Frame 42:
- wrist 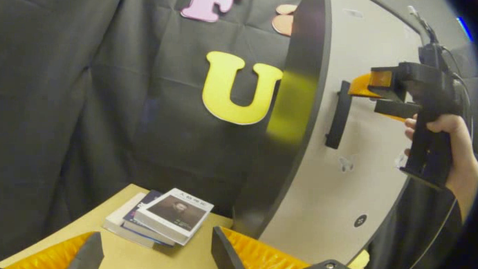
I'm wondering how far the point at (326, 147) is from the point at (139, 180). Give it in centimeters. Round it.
The distance from the point at (139, 180) to the point at (326, 147) is 82 centimeters.
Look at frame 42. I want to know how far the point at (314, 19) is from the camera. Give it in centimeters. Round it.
The distance between the lens and the point at (314, 19) is 50 centimeters.
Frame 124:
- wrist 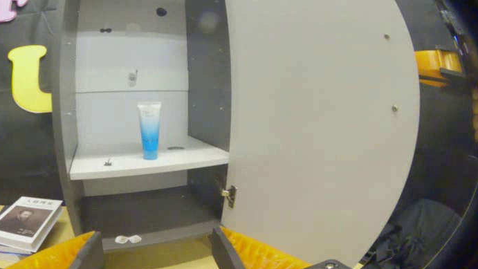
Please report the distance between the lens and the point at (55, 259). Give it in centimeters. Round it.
From the look of it, the point at (55, 259) is 7 centimeters from the camera.
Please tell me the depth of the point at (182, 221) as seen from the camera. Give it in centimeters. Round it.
The distance between the lens and the point at (182, 221) is 53 centimeters.
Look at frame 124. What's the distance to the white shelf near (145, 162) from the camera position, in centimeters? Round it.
The estimated depth of the white shelf near (145, 162) from the camera is 42 centimeters.
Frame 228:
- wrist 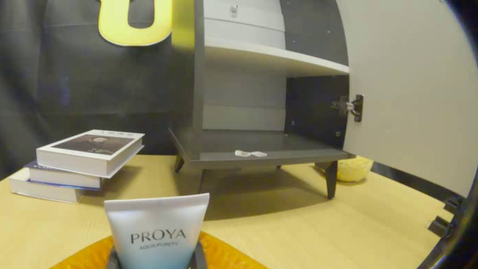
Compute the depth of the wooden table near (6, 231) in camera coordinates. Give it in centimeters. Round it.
The wooden table near (6, 231) appears at a camera distance of 17 centimeters.
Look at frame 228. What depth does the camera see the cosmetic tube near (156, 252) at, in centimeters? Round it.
The estimated depth of the cosmetic tube near (156, 252) from the camera is 9 centimeters.
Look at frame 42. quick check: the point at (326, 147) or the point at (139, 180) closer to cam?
Checking the point at (326, 147) against the point at (139, 180), the one with less depth is the point at (326, 147).
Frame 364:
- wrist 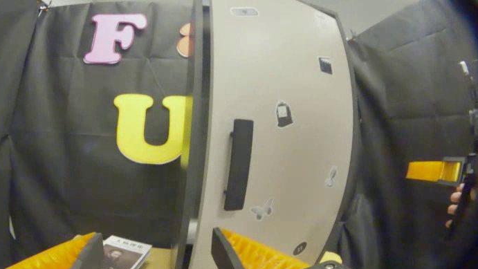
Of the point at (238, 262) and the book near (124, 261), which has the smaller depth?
The point at (238, 262) and the book near (124, 261) differ in depth, and the closer of them is the point at (238, 262).
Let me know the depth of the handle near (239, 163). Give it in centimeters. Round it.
From the look of it, the handle near (239, 163) is 39 centimeters from the camera.
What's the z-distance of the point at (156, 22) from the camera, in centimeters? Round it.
The distance between the lens and the point at (156, 22) is 92 centimeters.
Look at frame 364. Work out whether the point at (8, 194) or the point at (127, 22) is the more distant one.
Of the point at (8, 194) and the point at (127, 22), the more distant from the viewpoint is the point at (127, 22).
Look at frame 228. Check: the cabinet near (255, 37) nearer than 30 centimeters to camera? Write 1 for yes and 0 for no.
0
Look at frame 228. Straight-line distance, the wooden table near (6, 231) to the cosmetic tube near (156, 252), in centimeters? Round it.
As the crow flies, the wooden table near (6, 231) to the cosmetic tube near (156, 252) is 35 centimeters.
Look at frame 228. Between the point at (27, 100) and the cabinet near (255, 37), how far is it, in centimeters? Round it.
The real-world distance between the cabinet near (255, 37) and the point at (27, 100) is approximately 86 centimeters.
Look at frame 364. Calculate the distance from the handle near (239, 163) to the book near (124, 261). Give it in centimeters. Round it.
Measured in 3D, the distance from the handle near (239, 163) to the book near (124, 261) is 54 centimeters.
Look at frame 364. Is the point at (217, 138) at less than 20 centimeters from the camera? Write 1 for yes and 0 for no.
0
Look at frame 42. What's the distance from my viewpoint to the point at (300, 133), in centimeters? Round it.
The z-distance from the camera to the point at (300, 133) is 47 centimeters.
